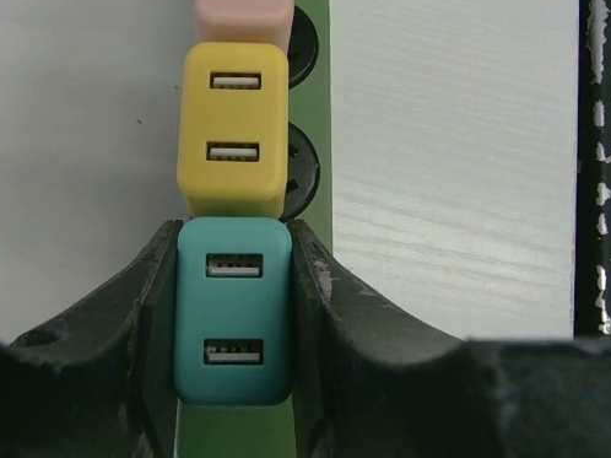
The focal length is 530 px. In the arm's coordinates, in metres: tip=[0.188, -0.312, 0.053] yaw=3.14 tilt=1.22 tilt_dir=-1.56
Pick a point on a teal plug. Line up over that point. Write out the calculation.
Teal plug: at (233, 356)
Spot straight below the gripper: (237, 231)
Gap right in the image ≈ 0.000 m
Gap up in the image ≈ -0.033 m
Image right, in the arm's axes = (cos(yaw), sin(yaw)) = (cos(3.14), sin(3.14)) = (-1.000, 0.002)
Image up, in the arm's axes = (-sin(yaw), cos(yaw)) = (-0.002, -1.000)
Move = gap right × image right + gap up × image up = 0.000 × (-1.000, 0.002) + (-0.033) × (-0.002, -1.000) = (0.000, 0.033) m
New position = tip + move = (0.188, -0.312) + (0.000, 0.033) = (0.188, -0.279) m
Distance to move = √(0.000² + 0.033²) = 0.033 m
Lined up to begin with (within 0.02 m)? 0.033 ≥ 0.02, so no
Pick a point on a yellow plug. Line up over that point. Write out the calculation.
Yellow plug: at (233, 150)
Spot straight below the gripper: (237, 231)
Gap right in the image ≈ 0.001 m
Gap up in the image ≈ 0.012 m
Image right, in the arm's axes = (cos(yaw), sin(yaw)) = (cos(3.14), sin(3.14)) = (-1.000, 0.002)
Image up, in the arm's axes = (-sin(yaw), cos(yaw)) = (-0.002, -1.000)
Move = gap right × image right + gap up × image up = 0.001 × (-1.000, 0.002) + 0.012 × (-0.002, -1.000) = (-0.001, -0.012) m
New position = tip + move = (0.188, -0.312) + (-0.001, -0.012) = (0.187, -0.324) m
Distance to move = √((-0.001)² + (-0.012)²) = 0.012 m
Lined up to begin with (within 0.02 m)? 0.012 < 0.02, so yes
